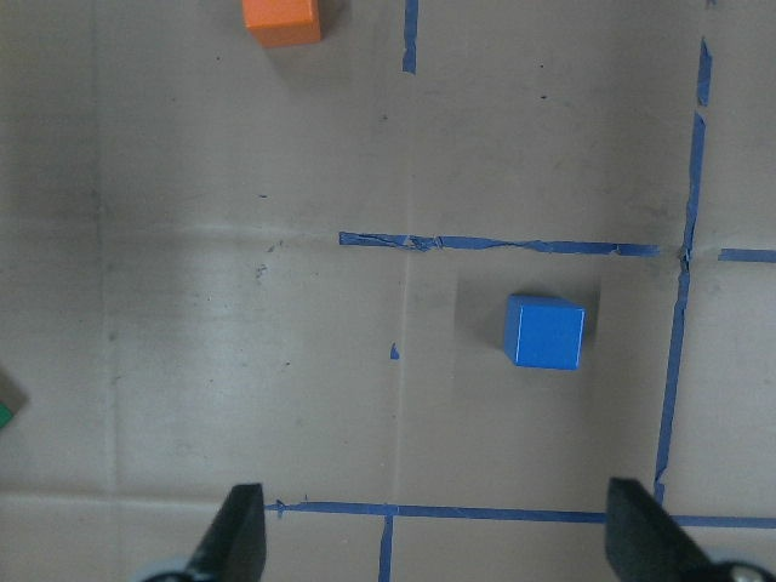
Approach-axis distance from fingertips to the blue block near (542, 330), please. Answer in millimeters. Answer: 269
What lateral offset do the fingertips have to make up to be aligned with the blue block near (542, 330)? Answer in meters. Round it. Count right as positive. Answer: 0.10
